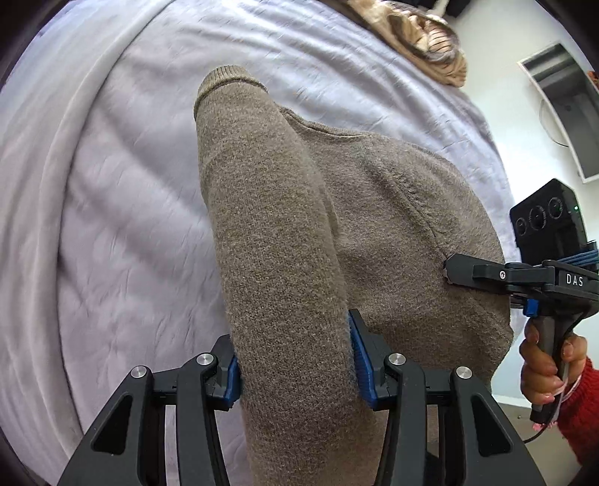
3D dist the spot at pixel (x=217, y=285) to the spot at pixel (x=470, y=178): 18.9 inches
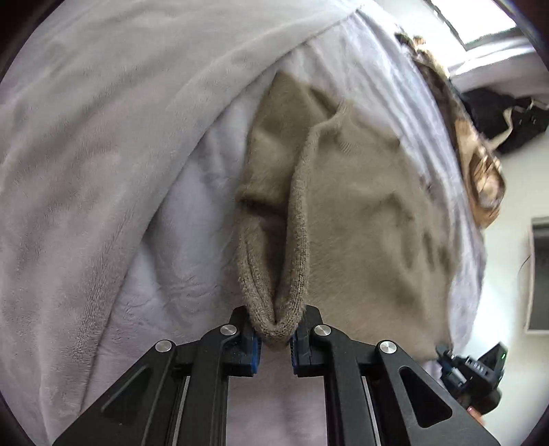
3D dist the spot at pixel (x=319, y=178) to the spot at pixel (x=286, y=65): 5.9 inches
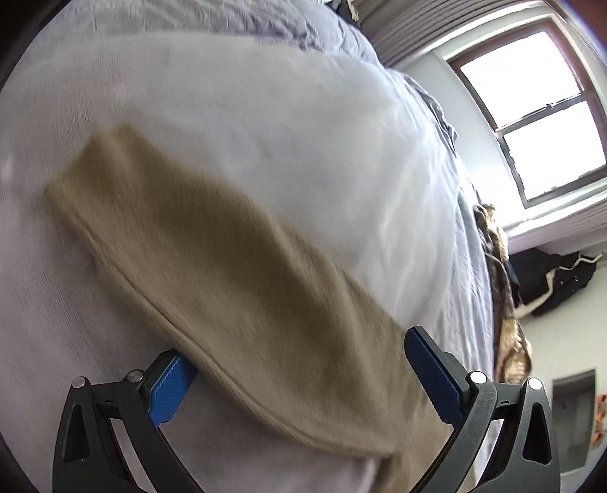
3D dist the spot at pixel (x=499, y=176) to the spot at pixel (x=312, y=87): 68.5 inches
